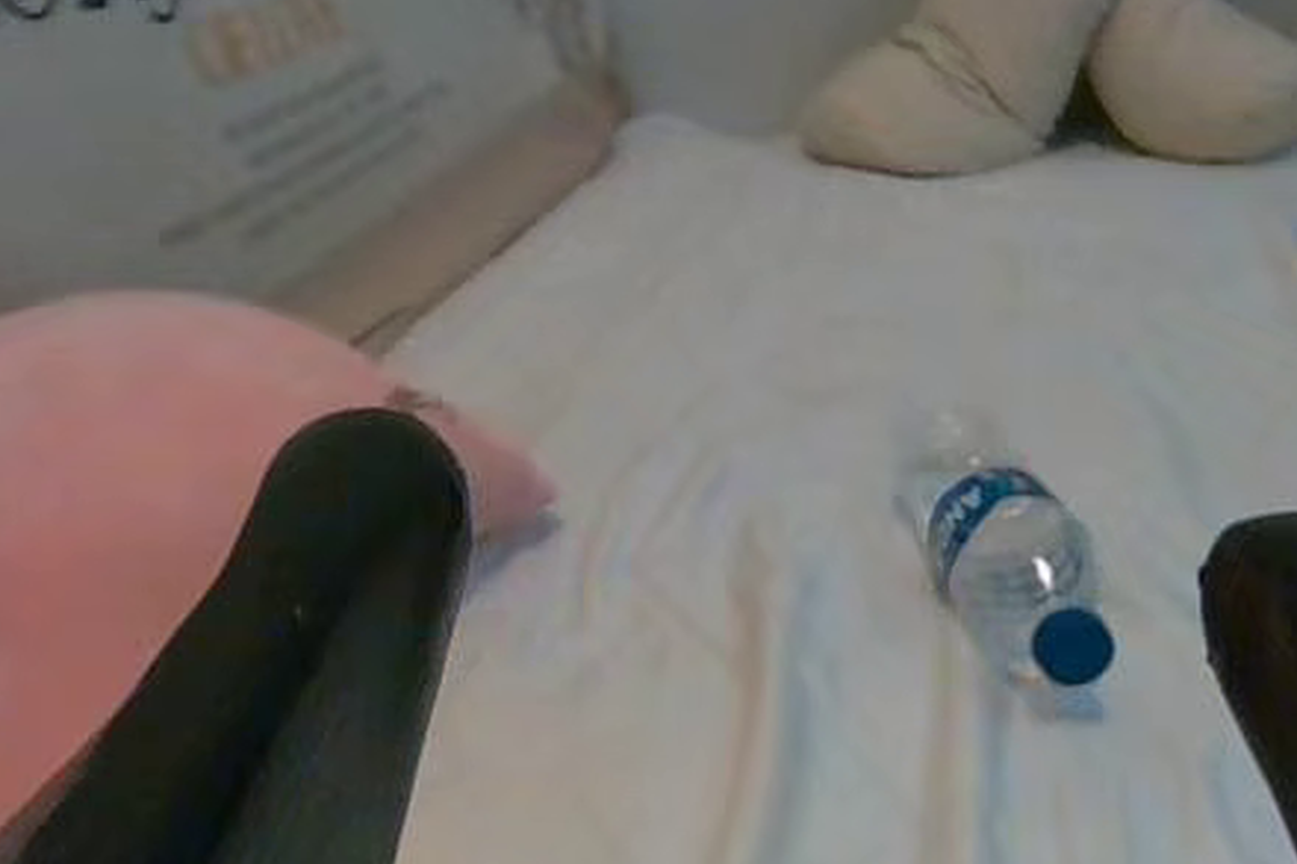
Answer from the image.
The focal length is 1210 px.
Query: Swinging the camera left or right would put the blue cap located at (1074, 647) farther from the centre of view. Which is it?
[a] right [b] left
Result: [b] left
Query: Is there more horizontal room between the blue cap located at (1074, 647) and the left edge of the photo than between it and the right edge?
[a] yes [b] no
Result: [a] yes
Query: Which side of the image has the pillow located at (22, 490) in it, right or left?
[a] left [b] right
Result: [a] left
